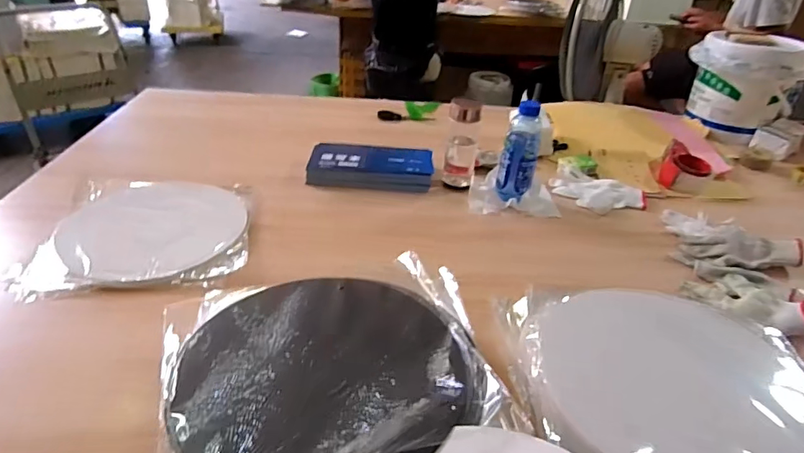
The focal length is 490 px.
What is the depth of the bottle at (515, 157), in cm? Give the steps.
Edges: (532, 99), (508, 201)
Physical size ≈ 21.0 cm
Size in the image = √((532 − 508)² + (201 − 99)²) = 105 px
Distance = focal length × physical size ÷ size in the image = 490 × 21.0 ÷ 105 = 98.0 cm
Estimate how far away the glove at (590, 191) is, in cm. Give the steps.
Edges: (553, 176), (642, 209)
Physical size ≈ 20.5 cm
Size in the image = √((642 − 553)² + (209 − 176)²) = 95 px
Distance = focal length × physical size ÷ size in the image = 490 × 20.5 ÷ 95 = 105.7 cm
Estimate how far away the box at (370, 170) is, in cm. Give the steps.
Edges: (307, 163), (434, 172)
Physical size ≈ 27.7 cm
Size in the image = √((434 − 307)² + (172 − 163)²) = 127 px
Distance = focal length × physical size ÷ size in the image = 490 × 27.7 ÷ 127 = 106.9 cm
